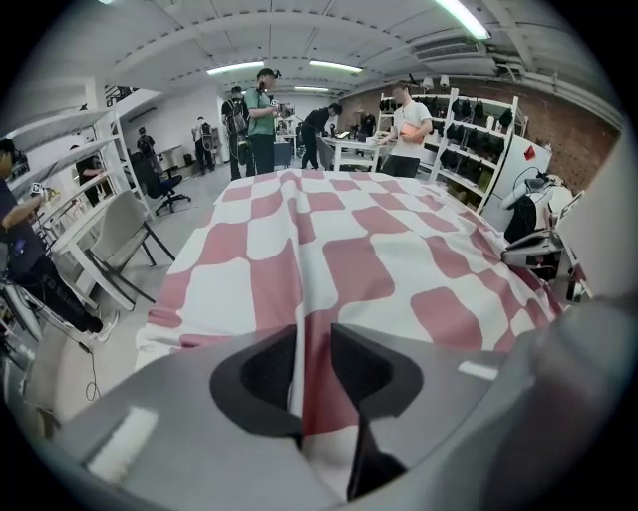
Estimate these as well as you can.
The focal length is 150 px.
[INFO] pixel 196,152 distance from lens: 309 cm
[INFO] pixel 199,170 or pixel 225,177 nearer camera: pixel 225,177
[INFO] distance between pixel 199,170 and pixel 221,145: 122 cm
